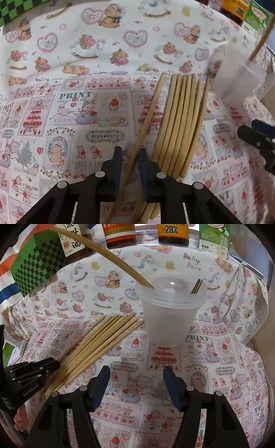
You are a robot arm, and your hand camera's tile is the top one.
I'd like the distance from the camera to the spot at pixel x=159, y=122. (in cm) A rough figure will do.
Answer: 15 cm
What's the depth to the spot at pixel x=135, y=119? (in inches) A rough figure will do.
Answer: 6 in
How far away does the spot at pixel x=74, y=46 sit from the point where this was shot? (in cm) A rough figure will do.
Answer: 15 cm
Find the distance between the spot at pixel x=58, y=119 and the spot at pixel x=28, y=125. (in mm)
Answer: 53 mm
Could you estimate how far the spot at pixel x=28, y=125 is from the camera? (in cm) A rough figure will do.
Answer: 13 cm
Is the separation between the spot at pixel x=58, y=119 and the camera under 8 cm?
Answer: no
